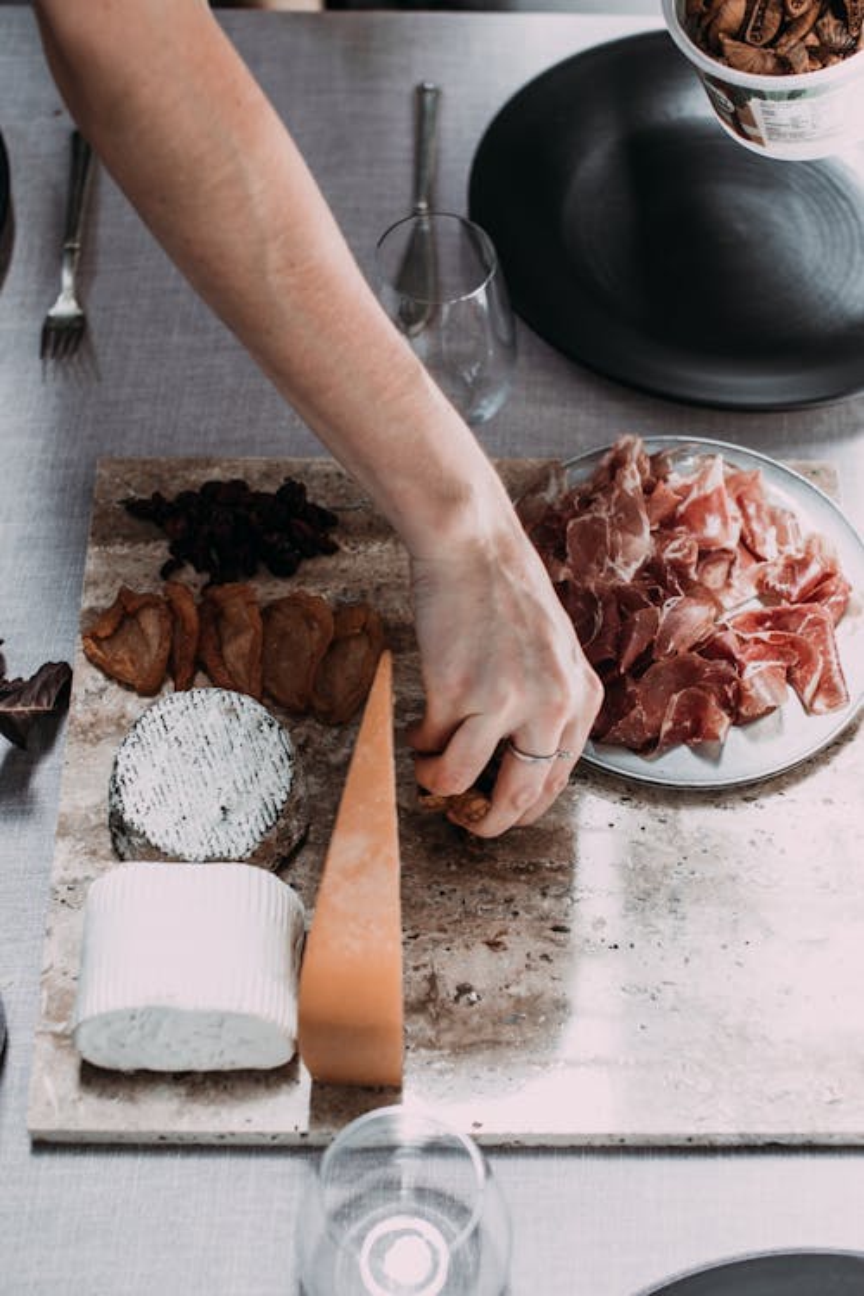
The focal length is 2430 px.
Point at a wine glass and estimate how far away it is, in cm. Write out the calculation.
Pixel: (451, 306)
Endpoints: (413, 213), (493, 413)
Apparent size = sqrt((493 - 413)^2 + (413 - 213)^2) = 215 px
Actual size: about 11.5 cm
Distance from the camera = focal length * actual size / apparent size = 2430 * 11.5 / 215 = 130.0 cm
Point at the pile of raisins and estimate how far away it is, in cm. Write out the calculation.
Pixel: (239, 527)
Endpoints: (123, 505), (332, 529)
Apparent size = sqrt((332 - 123)^2 + (529 - 505)^2) = 210 px
Actual size: about 11.2 cm
Distance from the camera = focal length * actual size / apparent size = 2430 * 11.2 / 210 = 129.6 cm
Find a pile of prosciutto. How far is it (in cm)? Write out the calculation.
Pixel: (688, 595)
Endpoints: (560, 477), (823, 712)
Apparent size = sqrt((823 - 560)^2 + (712 - 477)^2) = 353 px
Actual size: about 18.2 cm
Distance from the camera = focal length * actual size / apparent size = 2430 * 18.2 / 353 = 125.3 cm
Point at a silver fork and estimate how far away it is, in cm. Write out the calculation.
Pixel: (66, 303)
Endpoints: (59, 358), (82, 135)
Apparent size = sqrt((82 - 59)^2 + (358 - 135)^2) = 224 px
Actual size: about 12.9 cm
Distance from the camera = focal length * actual size / apparent size = 2430 * 12.9 / 224 = 139.9 cm
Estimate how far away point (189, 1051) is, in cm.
110.8
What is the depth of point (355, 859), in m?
1.085
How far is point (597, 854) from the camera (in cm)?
119.9
